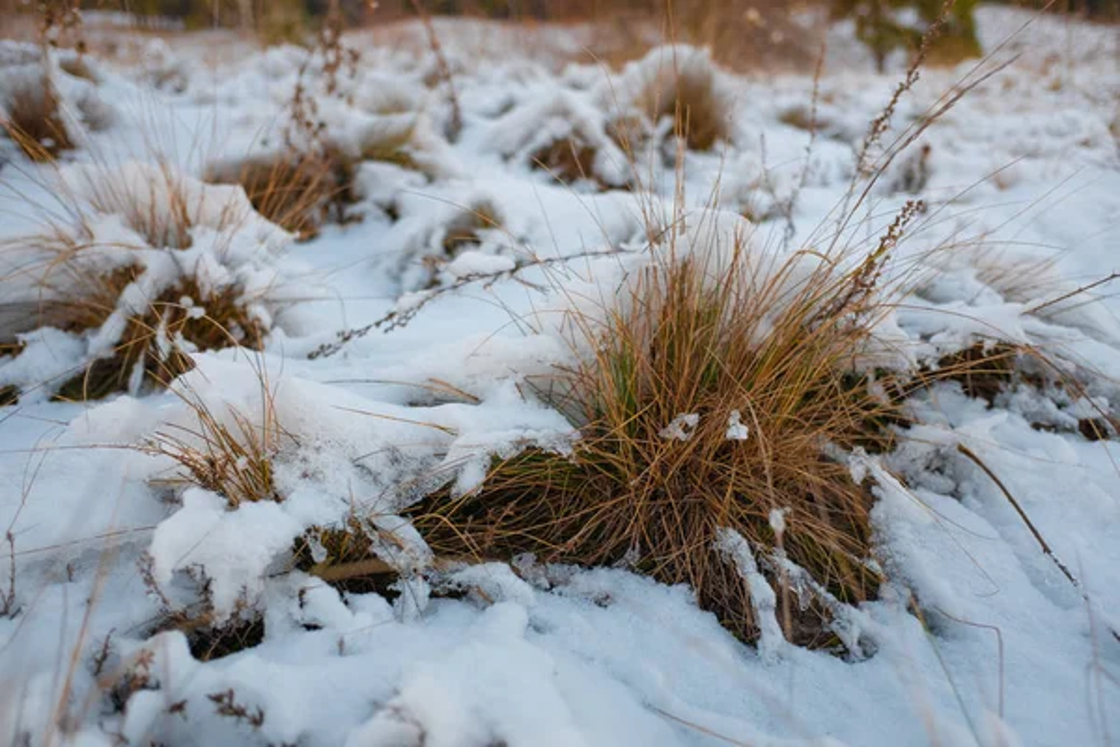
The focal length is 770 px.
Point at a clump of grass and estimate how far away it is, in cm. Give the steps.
Position in the image: (706, 445)
Edge pixels: (437, 553), (885, 374)
Span in the image = √((885 − 437)² + (553 − 374)²) = 482 px
Actual span ≈ 36.6 cm
Depth = focal length × actual span / span in the image = 770 × 36.6 / 482 = 58.5 cm
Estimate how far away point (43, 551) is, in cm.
50.8
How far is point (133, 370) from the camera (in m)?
0.709
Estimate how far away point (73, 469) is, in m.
0.567
